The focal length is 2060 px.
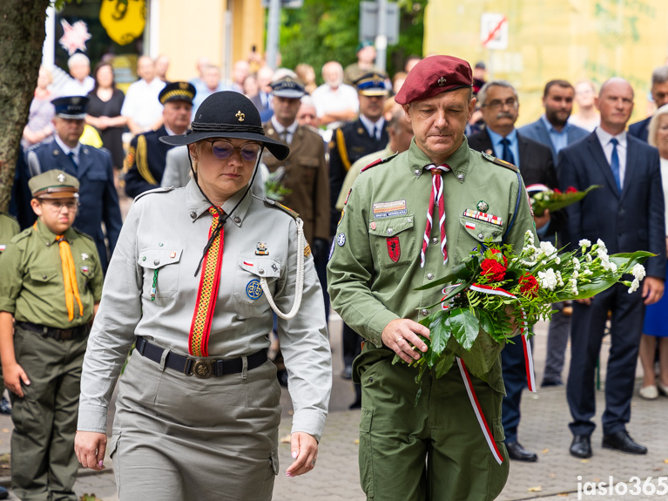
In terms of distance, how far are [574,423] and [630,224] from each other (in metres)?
1.47

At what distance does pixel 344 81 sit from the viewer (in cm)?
3777

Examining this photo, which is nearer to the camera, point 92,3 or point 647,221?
point 647,221

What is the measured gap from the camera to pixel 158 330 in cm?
764

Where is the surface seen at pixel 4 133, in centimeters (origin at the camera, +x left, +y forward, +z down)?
(228, 1429, -81)

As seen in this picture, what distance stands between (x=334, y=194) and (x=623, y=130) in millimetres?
5203

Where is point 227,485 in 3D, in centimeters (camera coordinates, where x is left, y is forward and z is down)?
(39, 763, 87)

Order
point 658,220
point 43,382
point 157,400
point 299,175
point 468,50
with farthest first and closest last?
point 468,50 → point 299,175 → point 658,220 → point 43,382 → point 157,400

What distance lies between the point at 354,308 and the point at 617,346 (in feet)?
21.7

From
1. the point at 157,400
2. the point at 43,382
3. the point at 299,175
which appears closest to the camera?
the point at 157,400

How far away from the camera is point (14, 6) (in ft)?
45.3

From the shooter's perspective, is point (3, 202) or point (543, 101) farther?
point (543, 101)

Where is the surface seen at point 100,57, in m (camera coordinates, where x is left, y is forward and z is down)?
(4.74, 41.87, -3.91)

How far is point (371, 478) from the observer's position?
8.44m

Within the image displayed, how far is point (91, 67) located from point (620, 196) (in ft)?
93.5

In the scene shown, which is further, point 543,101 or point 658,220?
point 543,101

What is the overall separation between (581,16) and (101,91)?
348 inches

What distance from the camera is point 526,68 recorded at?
3737 centimetres

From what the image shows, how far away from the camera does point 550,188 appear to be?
586 inches

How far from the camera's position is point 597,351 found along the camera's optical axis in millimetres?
14775

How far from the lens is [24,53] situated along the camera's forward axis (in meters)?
14.1

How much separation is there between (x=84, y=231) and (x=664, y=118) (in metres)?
5.06

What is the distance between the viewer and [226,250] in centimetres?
775
